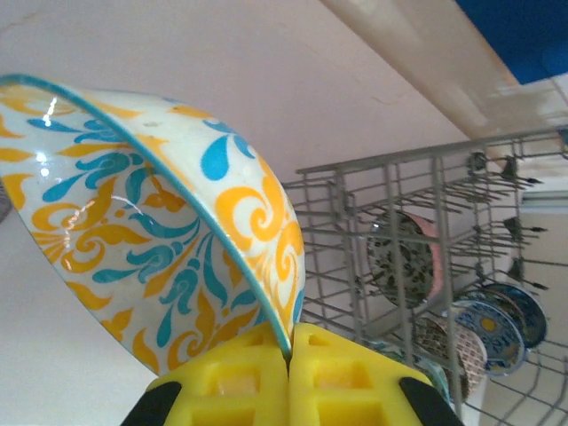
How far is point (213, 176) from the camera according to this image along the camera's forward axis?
0.074 meters

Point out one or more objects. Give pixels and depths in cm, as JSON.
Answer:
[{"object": "white bowl", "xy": [151, 240], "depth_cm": 14.8}]

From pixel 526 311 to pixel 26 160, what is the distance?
0.666 meters

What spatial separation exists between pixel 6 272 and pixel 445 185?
1.868 feet

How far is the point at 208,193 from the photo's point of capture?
70mm

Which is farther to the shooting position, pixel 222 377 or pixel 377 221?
pixel 377 221

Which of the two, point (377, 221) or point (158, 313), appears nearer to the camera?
point (158, 313)

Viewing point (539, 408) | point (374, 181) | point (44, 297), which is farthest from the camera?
point (539, 408)

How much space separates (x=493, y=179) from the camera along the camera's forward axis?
610 millimetres

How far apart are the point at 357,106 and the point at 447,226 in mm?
249

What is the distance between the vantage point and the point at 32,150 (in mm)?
120

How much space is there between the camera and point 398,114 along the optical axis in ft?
1.819

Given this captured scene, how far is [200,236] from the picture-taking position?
0.146m

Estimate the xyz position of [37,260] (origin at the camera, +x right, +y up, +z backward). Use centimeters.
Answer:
(-21.4, -4.2, -30.0)

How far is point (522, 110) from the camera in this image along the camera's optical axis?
22.31 inches

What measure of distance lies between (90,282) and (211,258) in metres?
0.051

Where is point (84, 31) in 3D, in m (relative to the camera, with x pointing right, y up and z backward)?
(-0.184, 0.167, -0.318)

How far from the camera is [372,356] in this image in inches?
2.83
